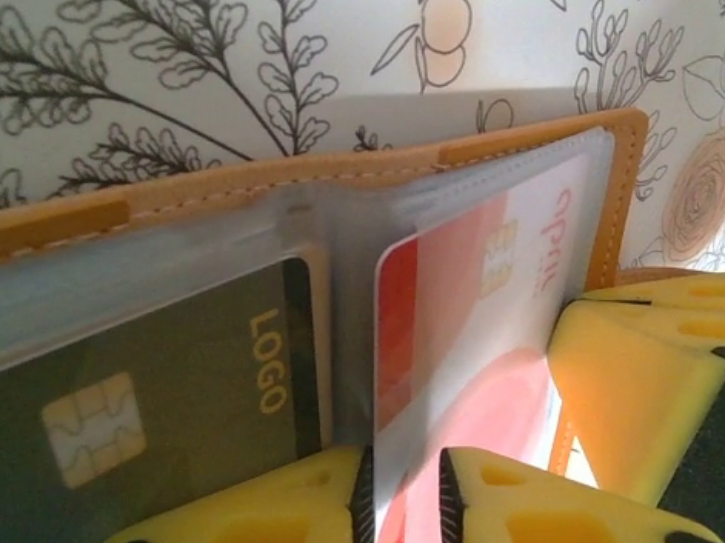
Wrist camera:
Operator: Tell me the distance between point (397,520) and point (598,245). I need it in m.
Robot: 0.066 m
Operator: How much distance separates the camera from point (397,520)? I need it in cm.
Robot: 10.1 cm
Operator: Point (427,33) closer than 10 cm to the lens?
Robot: Yep
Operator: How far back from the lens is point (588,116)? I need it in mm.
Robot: 107 mm
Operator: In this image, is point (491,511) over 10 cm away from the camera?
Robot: Nope
